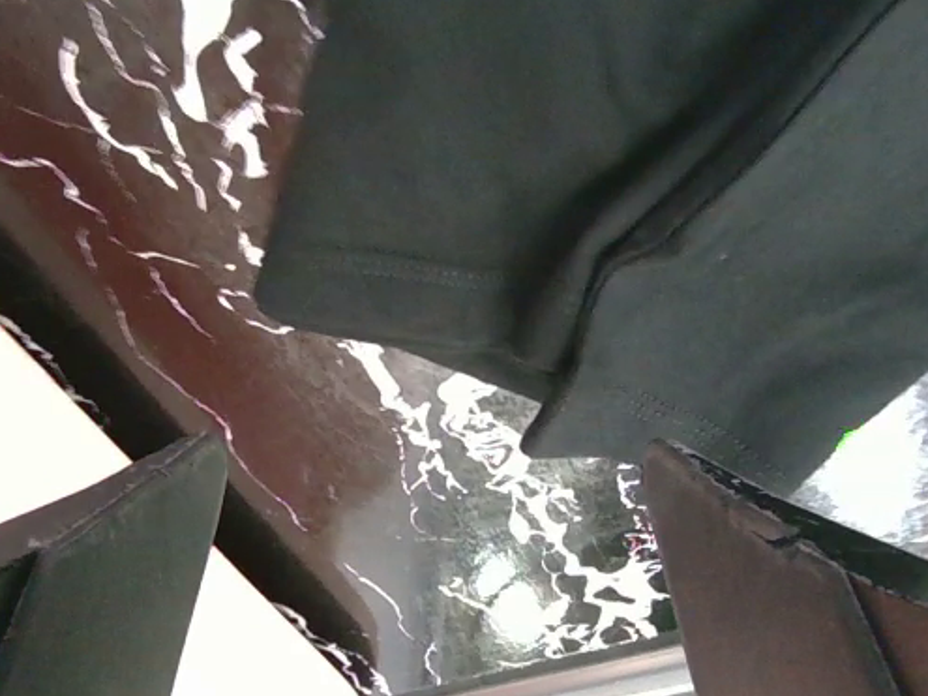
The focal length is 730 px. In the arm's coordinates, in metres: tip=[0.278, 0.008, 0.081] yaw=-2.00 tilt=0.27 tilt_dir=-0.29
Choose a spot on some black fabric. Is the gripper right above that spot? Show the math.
Black fabric: pixel (672, 171)
Going straight down, the gripper lands at: (446, 298)
Error right in the picture ≈ 0.054 m
Error up in the picture ≈ 0.041 m
Picture right, in the arm's axes = (cos(yaw), sin(yaw)) = (cos(-2.00), sin(-2.00)) = (-0.416, -0.909)
Picture up, in the arm's axes = (-sin(yaw), cos(yaw)) = (0.909, -0.416)
Move = error right * picture right + error up * picture up = 0.054 * (-0.416, -0.909) + 0.041 * (0.909, -0.416) = (0.015, -0.066) m
New position = tip + move = (0.278, 0.008) + (0.015, -0.066) = (0.293, -0.058) m
Length of the move = sqrt(0.015^2 + (-0.066)^2) = 0.068 m
Lined up (within 0.02 m)? 0.068 >= 0.02, so no
